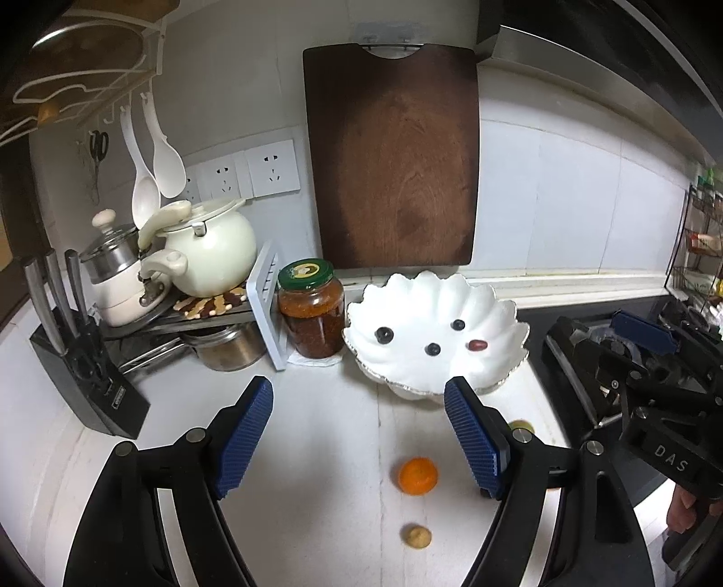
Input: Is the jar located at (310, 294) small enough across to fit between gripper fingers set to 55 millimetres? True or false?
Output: false
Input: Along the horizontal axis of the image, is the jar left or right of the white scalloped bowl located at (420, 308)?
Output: left
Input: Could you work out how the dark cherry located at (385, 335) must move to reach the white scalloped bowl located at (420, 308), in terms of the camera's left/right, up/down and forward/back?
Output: 72 millimetres to the right, 42 millimetres up, 62 millimetres forward
